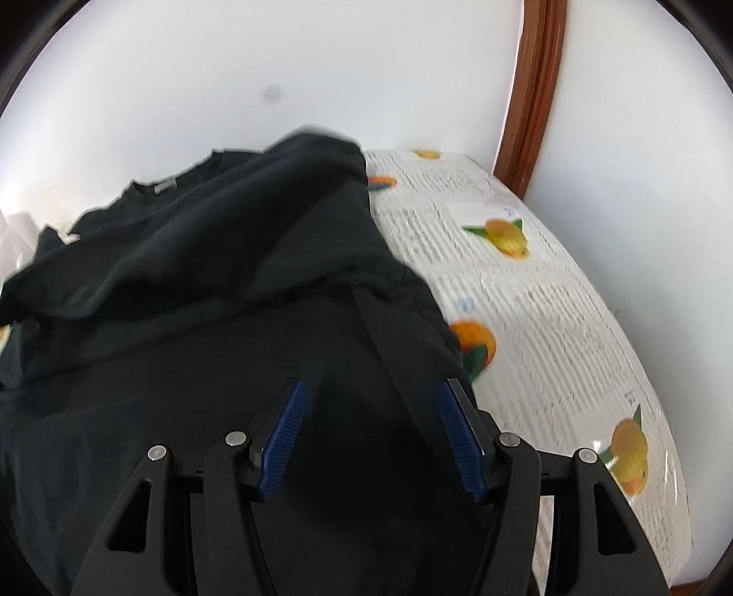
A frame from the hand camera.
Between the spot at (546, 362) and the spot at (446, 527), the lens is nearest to the spot at (446, 527).
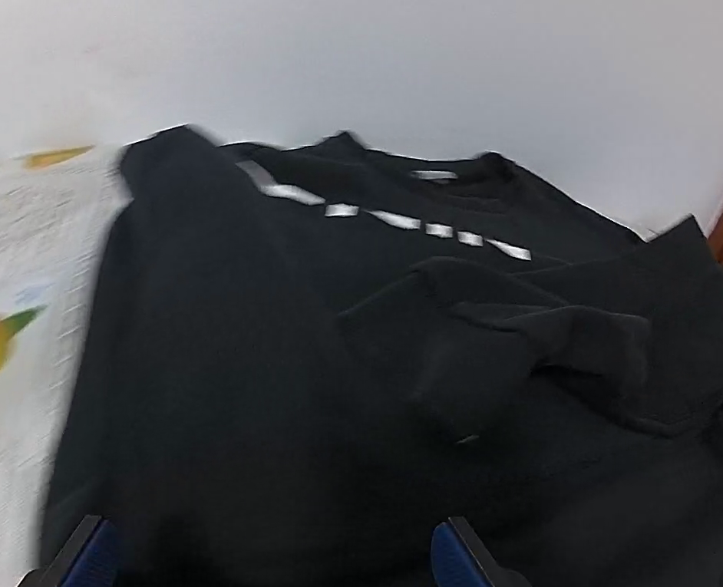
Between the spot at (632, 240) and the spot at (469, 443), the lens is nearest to the spot at (469, 443).
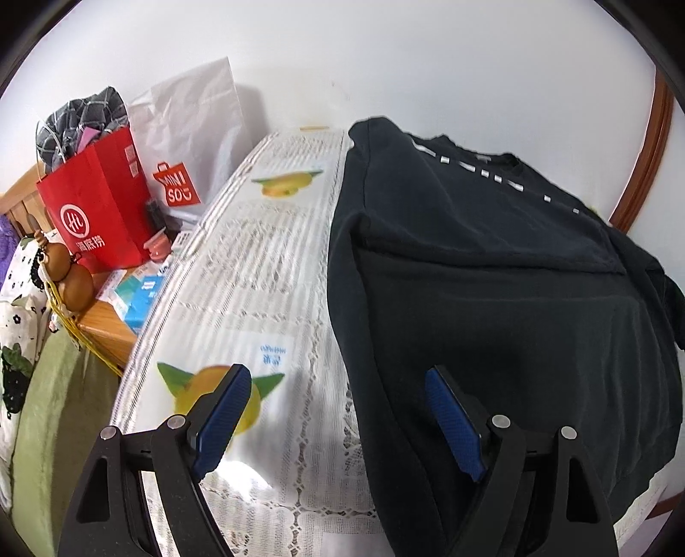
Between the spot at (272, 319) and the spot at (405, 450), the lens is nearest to the spot at (405, 450).
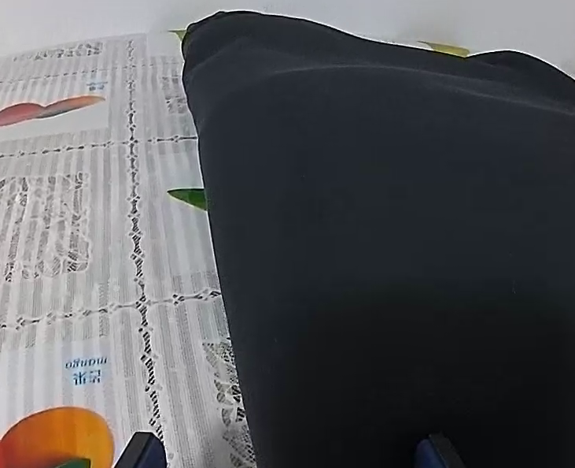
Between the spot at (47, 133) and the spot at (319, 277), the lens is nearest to the spot at (319, 277).
